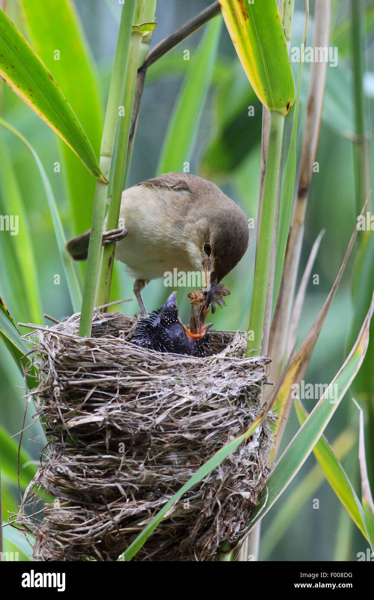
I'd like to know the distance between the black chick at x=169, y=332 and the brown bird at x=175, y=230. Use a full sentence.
The vector from the black chick at x=169, y=332 to the brown bird at x=175, y=230 has a length of 5.4 centimeters.

